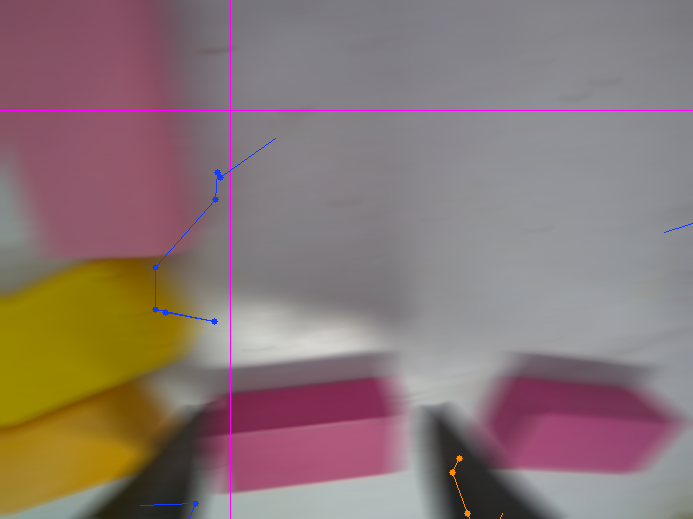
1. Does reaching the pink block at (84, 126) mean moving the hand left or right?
Left.
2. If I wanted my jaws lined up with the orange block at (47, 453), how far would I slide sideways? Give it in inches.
Left: 3.2 inches.
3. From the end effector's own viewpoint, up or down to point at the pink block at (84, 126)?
Up.
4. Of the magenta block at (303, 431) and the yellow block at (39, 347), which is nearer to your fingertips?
The magenta block.
